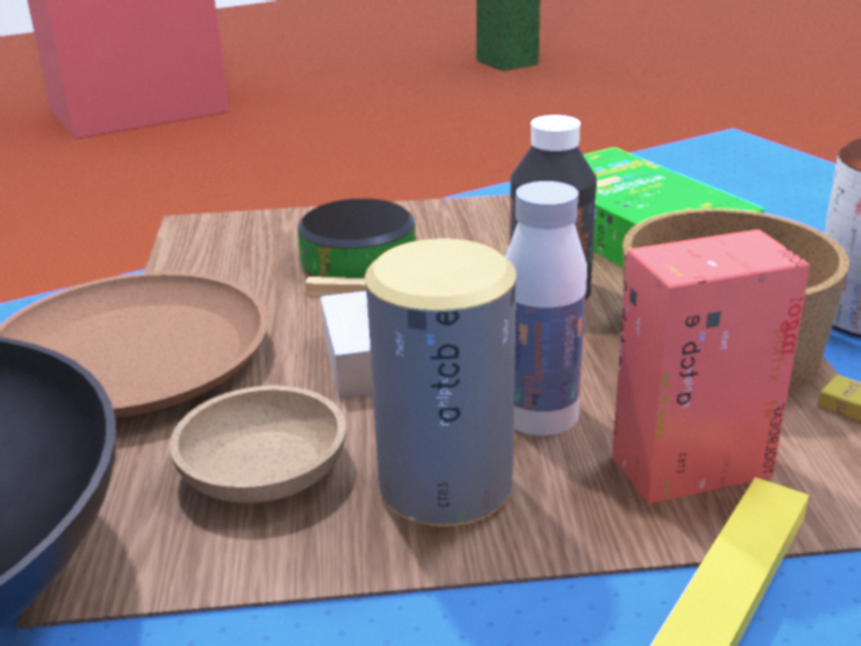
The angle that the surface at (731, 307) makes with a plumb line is 0 deg.
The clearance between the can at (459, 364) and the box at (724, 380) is 6 cm.
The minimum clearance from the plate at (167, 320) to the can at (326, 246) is 6 cm.
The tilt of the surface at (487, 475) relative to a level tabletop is 90 deg.
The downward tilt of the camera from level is 29 deg.
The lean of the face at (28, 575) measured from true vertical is 8 deg.
